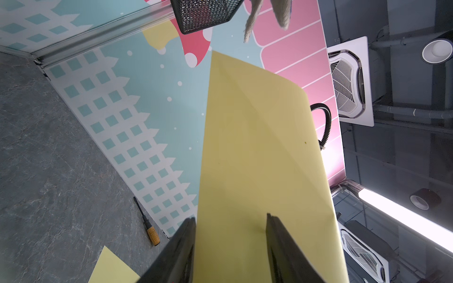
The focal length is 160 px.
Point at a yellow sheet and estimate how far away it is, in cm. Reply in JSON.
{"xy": [263, 174], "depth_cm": 11.1}
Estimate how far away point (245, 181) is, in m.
0.105
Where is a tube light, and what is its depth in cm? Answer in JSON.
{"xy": [403, 214], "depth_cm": 66.2}
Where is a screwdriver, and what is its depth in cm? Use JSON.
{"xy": [151, 232], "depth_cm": 50.1}
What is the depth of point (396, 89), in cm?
168.4
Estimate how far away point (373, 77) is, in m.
1.704
